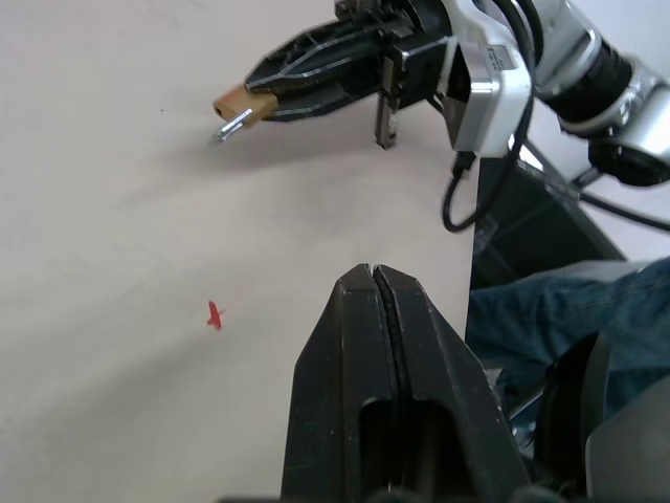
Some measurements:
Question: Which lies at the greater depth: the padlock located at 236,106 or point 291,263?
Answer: point 291,263

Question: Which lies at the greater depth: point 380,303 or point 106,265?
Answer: point 106,265

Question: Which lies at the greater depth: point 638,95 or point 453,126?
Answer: point 638,95

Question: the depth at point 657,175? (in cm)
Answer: 32.3cm

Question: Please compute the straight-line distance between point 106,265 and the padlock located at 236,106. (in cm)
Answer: 9.9cm

